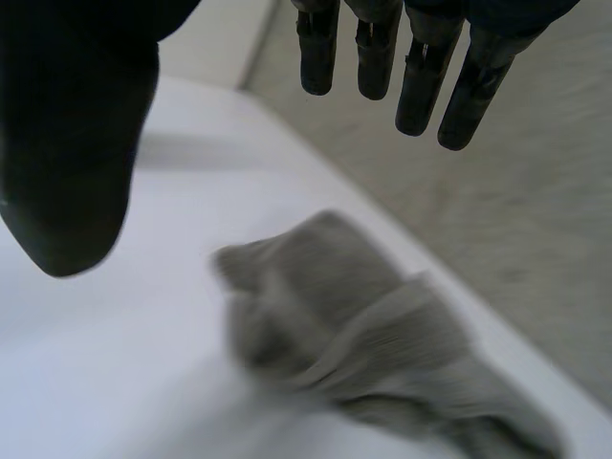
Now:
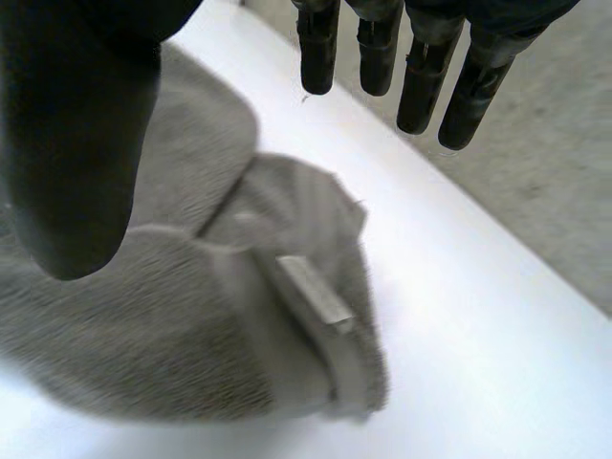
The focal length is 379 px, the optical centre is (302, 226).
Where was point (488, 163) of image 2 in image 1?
[472, 247]
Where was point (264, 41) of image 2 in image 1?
[261, 126]
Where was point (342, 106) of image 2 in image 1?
[334, 189]
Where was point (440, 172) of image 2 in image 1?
[428, 252]
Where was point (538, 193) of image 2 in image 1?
[521, 277]
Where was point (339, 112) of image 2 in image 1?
[331, 196]
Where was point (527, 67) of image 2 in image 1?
[502, 161]
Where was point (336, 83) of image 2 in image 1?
[328, 164]
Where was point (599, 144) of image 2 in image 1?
[573, 235]
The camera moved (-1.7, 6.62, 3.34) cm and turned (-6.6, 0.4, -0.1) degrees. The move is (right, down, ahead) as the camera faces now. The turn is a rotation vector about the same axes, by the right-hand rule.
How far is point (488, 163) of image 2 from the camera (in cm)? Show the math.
Same point in image 1: (472, 247)
Lens distortion: small
Without the rotation = (472, 247) rotated by (6.6, -0.4, 0.1) degrees = (469, 204)
Parallax in y = 204 - 163 = 41 px
Pixels from centre = 204 - 226 = -22 px
Depth = (focal length * move down - pixels from centre * move ahead) / parallax = (379 * 6.62 - (-22) * 3.34) / 41 = (2508.98 - (-73.48)) / 41 = 2582.46 / 41 = 63.0 cm
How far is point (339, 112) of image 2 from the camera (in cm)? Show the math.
Same point in image 1: (331, 196)
Lens distortion: small
Without the rotation = (331, 196) rotated by (6.6, -0.4, 0.1) degrees = (329, 152)
Parallax in y = 152 - 112 = 40 px
Pixels from centre = 152 - 226 = -74 px
Depth = (focal length * move down - pixels from centre * move ahead) / parallax = (379 * 6.62 - (-74) * 3.34) / 40 = (2508.98 - (-247.16)) / 40 = 2756.14 / 40 = 68.9 cm
